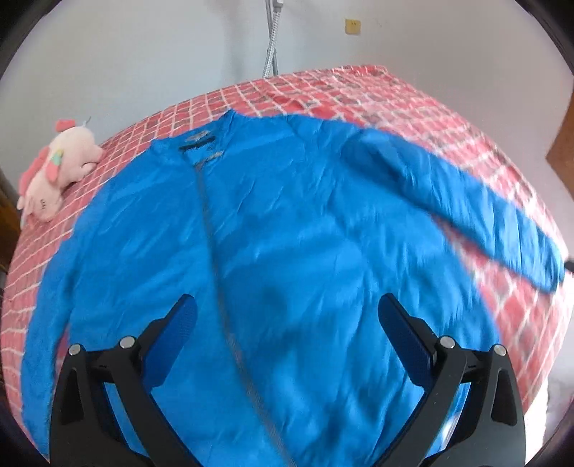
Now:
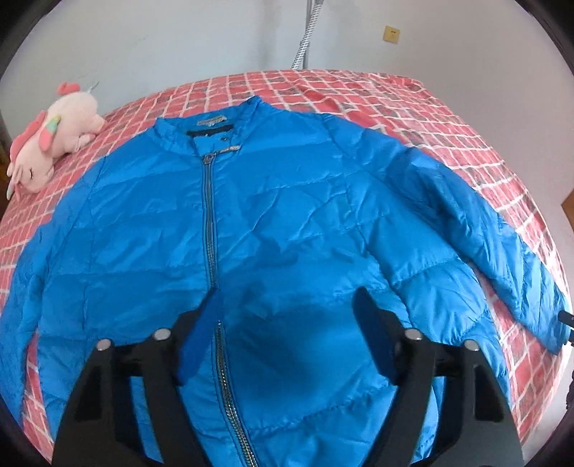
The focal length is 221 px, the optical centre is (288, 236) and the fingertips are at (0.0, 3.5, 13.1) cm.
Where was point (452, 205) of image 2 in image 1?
[398, 166]
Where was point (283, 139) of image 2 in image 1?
[256, 140]
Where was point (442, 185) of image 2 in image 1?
[389, 152]
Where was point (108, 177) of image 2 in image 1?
[119, 192]
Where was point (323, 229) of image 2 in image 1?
[290, 200]
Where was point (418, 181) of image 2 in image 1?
[366, 152]
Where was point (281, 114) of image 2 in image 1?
[253, 121]
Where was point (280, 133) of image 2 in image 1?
[253, 136]
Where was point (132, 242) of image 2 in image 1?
[147, 235]
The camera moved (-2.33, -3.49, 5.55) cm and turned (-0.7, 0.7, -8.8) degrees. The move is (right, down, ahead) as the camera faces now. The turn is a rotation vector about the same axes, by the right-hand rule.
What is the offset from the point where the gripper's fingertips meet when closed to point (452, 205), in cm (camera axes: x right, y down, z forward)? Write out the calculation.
Match in image 1: (398, 166)
Lens distortion: too large to triangulate
Depth ≈ 16.9 cm
Right of the camera ≈ 15.9 cm
Down from the camera ≈ -3.0 cm
From the fingertips = (right, down, depth) − fingertips = (15.9, -3.0, 16.9) − (0.0, 3.5, 13.1) = (15.9, -6.5, 3.8) cm
Would closing now pinch that exact spot? no
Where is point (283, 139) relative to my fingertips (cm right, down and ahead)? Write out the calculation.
Match in image 1: (256, 140)
Lens distortion: too large to triangulate
Depth ≈ 24.8 cm
Right of the camera ≈ -0.7 cm
Down from the camera ≈ -11.6 cm
From the fingertips = (right, down, depth) − fingertips = (-0.7, -11.6, 24.8) − (0.0, 3.5, 13.1) = (-0.7, -15.1, 11.7) cm
Would closing now pinch that exact spot? no
